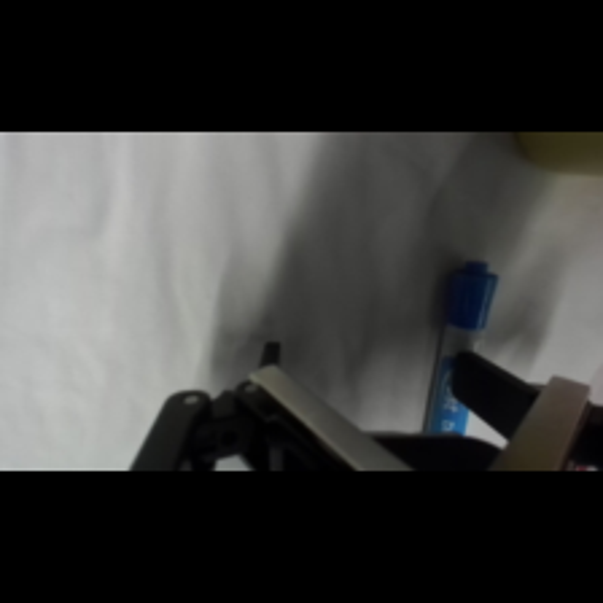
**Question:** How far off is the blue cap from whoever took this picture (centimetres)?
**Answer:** 13.9 cm.

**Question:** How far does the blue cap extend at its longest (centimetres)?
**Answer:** 3.0 cm.

